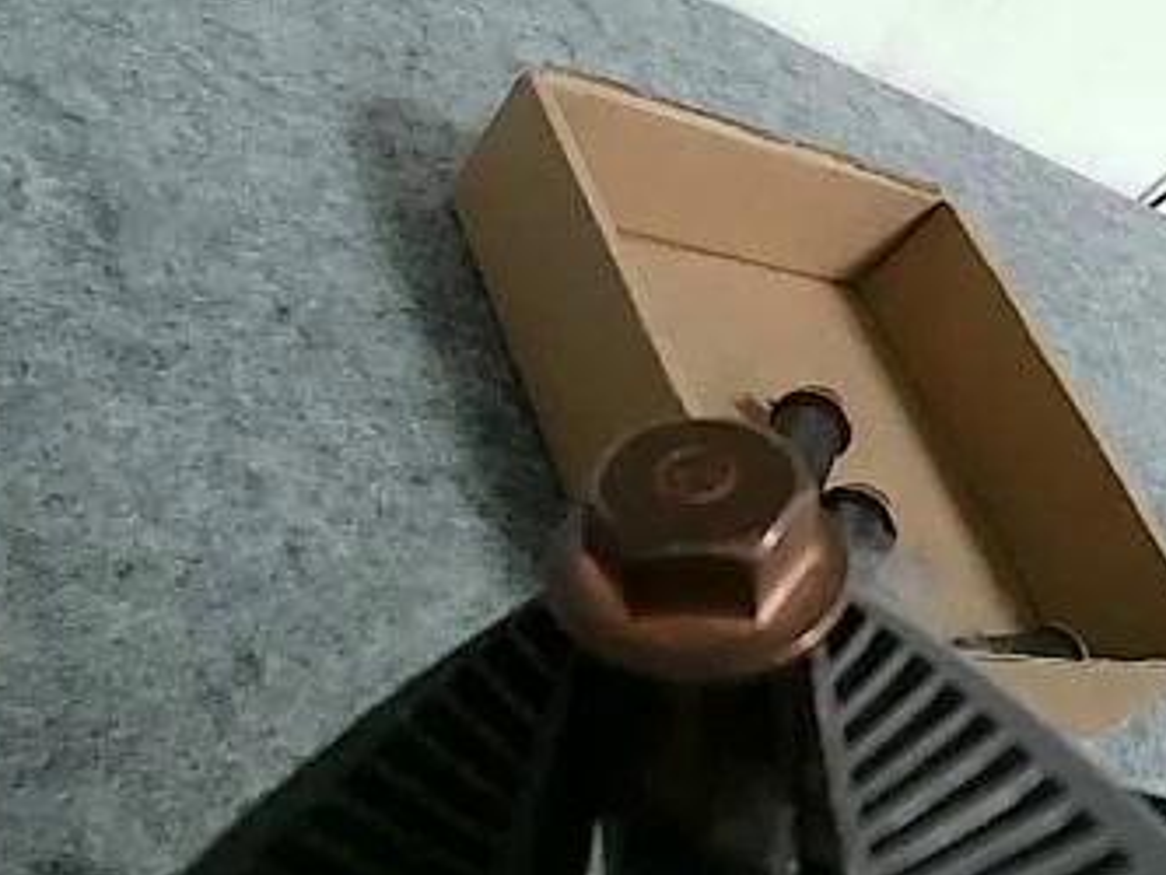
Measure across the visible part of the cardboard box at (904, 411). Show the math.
Physical size ≈ 18.9 cm
Edges: (456, 193), (1161, 536)
Size in the image = √((1161 − 456)² + (536 − 193)²) = 784 px
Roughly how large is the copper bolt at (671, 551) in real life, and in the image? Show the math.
Physical size ≈ 2.1 cm
Edges: (554, 551), (842, 551)
Size in the image = 842 − 554 = 288 px
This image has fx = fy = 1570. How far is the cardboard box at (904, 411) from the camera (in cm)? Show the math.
Depth = focal length × physical size ÷ size in the image = 1570 × 18.9 ÷ 784 = 37.8 cm
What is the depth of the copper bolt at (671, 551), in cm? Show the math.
Depth = focal length × physical size ÷ size in the image = 1570 × 2.1 ÷ 288 = 11.4 cm
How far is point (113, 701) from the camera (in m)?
0.229
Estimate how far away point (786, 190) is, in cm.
41.4
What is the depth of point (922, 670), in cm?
10.4
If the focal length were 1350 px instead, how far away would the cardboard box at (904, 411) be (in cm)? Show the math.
Depth = focal length × physical size ÷ size in the image = 1350 × 18.9 ÷ 784 = 32.5 cm
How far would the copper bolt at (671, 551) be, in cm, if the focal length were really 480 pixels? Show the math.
Depth = focal length × physical size ÷ size in the image = 480 × 2.1 ÷ 288 = 3.5 cm
